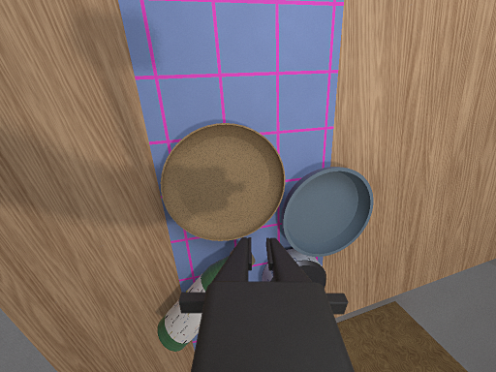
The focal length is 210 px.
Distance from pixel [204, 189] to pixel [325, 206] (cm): 16 centimetres
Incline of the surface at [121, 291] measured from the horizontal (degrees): 0 deg
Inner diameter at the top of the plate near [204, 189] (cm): 13 centimetres
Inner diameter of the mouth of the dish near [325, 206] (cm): 12 centimetres
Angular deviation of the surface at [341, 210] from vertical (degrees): 90 deg
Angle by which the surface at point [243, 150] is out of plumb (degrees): 90 deg
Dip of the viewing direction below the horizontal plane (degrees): 67 deg
